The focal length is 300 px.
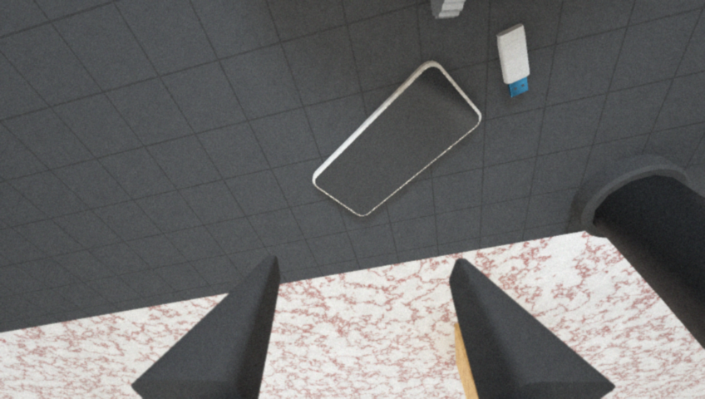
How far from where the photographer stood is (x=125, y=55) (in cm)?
20.7

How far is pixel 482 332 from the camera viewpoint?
3.87 inches

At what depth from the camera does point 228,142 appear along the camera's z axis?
0.250 metres

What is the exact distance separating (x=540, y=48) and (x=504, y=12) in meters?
0.040

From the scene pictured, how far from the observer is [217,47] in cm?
20.6

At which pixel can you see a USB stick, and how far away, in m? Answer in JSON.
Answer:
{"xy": [514, 59], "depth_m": 0.208}

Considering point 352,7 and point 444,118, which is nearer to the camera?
point 352,7

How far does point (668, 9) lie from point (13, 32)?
43.4 centimetres

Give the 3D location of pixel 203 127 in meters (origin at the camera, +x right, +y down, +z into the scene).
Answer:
(-0.121, -0.058, 0.241)

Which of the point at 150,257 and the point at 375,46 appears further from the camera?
the point at 150,257

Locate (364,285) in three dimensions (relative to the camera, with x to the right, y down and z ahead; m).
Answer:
(0.058, 0.412, 1.431)

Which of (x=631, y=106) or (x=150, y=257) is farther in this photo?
(x=150, y=257)

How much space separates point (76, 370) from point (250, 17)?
268.3 cm

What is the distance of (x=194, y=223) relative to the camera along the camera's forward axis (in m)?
0.305

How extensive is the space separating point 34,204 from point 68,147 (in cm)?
9.0

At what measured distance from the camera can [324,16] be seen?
0.643 feet

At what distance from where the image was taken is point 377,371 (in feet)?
6.664

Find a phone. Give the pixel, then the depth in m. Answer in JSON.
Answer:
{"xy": [398, 140], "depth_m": 0.244}

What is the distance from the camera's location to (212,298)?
1.463m
